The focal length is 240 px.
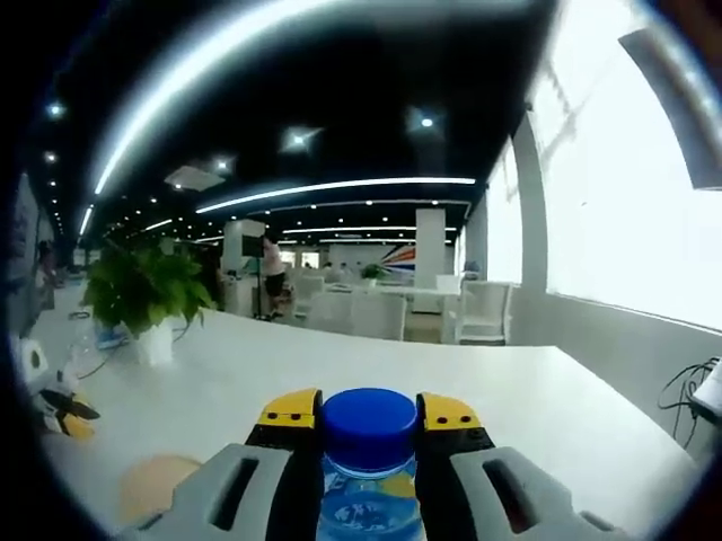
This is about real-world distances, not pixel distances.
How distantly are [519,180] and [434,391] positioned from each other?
2.658 meters

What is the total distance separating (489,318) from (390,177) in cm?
282.6

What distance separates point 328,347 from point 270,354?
20.6 centimetres

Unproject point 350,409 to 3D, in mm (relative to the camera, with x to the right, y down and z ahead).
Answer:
(-8, 50, 81)

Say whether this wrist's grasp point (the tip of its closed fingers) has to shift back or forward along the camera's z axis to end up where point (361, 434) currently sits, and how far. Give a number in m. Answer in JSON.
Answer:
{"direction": "back", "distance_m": 0.059}

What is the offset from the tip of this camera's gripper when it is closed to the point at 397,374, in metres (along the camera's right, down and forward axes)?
(0.058, 0.196, 0.454)

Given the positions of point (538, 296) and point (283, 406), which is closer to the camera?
point (283, 406)

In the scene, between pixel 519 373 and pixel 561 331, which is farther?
pixel 561 331

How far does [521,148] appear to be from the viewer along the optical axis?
6.414 ft

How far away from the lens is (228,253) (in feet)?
14.680

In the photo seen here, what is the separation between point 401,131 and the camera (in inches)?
103.59

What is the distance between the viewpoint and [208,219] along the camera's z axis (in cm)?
458.8

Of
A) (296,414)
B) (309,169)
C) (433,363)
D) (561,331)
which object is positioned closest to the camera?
(296,414)

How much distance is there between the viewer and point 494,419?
0.340 m

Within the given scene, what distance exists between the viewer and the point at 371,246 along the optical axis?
4.938m

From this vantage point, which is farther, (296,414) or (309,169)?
(309,169)

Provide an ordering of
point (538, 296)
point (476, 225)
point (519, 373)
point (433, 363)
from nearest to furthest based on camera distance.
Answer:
point (519, 373), point (433, 363), point (538, 296), point (476, 225)

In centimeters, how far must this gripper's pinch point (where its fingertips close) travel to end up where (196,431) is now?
36.9

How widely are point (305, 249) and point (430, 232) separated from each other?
8.715 ft

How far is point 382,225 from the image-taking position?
194.36 inches

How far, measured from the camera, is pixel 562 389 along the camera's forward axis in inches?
15.32

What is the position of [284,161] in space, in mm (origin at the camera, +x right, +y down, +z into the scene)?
(-1330, -1797, 3210)

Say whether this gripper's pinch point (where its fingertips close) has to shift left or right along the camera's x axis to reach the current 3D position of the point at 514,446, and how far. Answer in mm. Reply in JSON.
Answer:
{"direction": "right", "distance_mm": 214}

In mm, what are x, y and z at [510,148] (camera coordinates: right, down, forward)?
(1840, -1713, 2415)

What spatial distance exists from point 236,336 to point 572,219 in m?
2.058

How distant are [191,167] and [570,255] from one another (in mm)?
4738

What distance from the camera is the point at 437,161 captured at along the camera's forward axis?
3.292 metres
